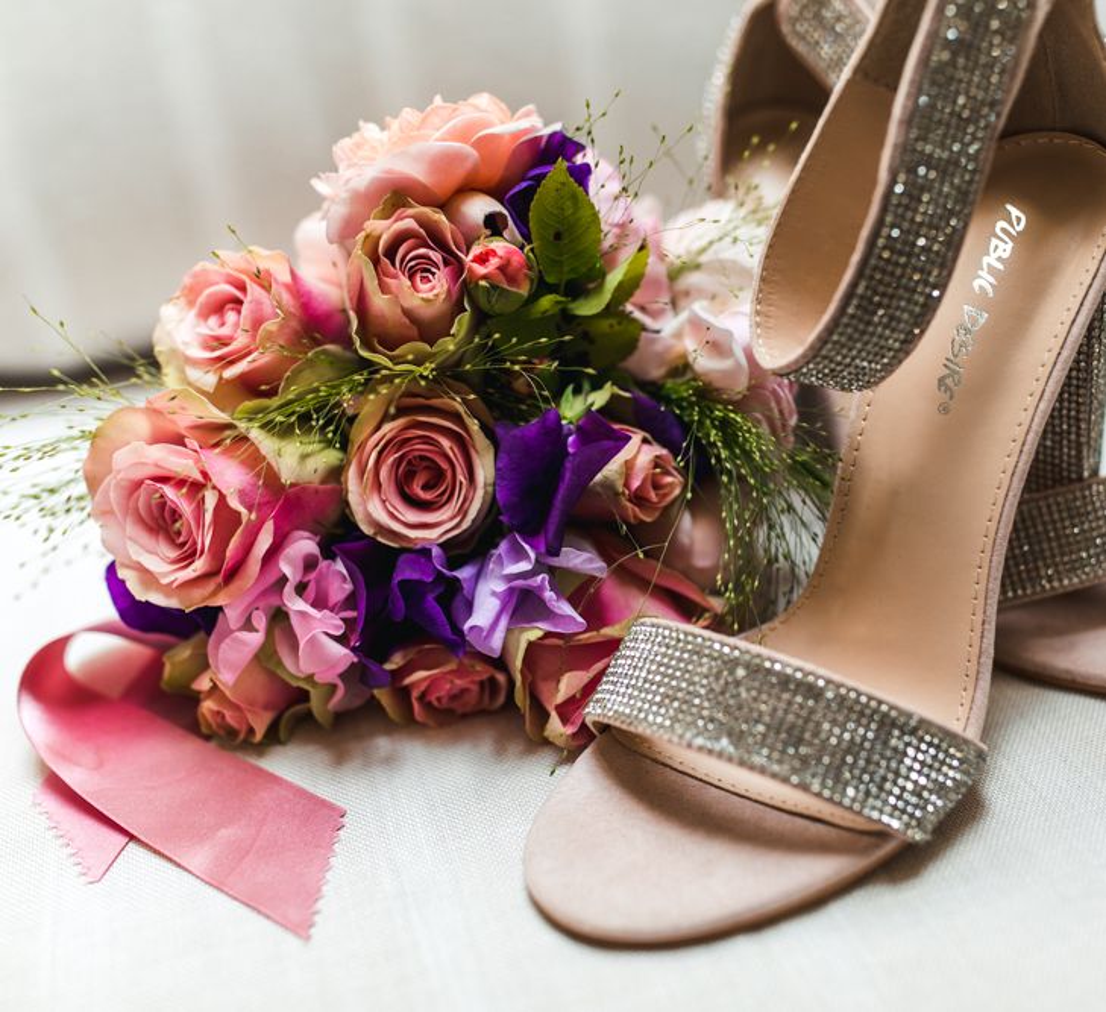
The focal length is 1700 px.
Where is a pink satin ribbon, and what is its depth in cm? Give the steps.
Location: (170, 789)
Opposite edges: (18, 695), (322, 886)
Size in the image = sqrt((322 - 18)^2 + (886 - 695)^2) = 359 px
Physical size: about 8.7 cm
Depth = focal length * physical size / size in the image = 1700 * 8.7 / 359 = 41.2 cm
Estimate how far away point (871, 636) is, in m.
0.438
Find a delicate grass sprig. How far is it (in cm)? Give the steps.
Location: (753, 496)
Opposite edges: (692, 378), (786, 597)
Size in the image = sqrt((786 - 692)^2 + (597 - 378)^2) = 238 px
Physical size: about 6.3 cm
Depth = focal length * physical size / size in the image = 1700 * 6.3 / 238 = 45.0 cm
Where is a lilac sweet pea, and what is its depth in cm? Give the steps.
Location: (519, 592)
Opposite edges: (457, 616), (601, 560)
Size in the image = sqrt((601 - 457)^2 + (616 - 560)^2) = 155 px
Physical size: about 3.8 cm
Depth = focal length * physical size / size in the image = 1700 * 3.8 / 155 = 41.7 cm
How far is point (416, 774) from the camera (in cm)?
42.1
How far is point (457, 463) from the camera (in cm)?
41.5
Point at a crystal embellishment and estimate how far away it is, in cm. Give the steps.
Location: (786, 726)
Opposite edges: (610, 665), (968, 786)
Size in the image = sqrt((968 - 610)^2 + (786 - 665)^2) = 378 px
Physical size: about 8.5 cm
Depth = focal length * physical size / size in the image = 1700 * 8.5 / 378 = 38.2 cm
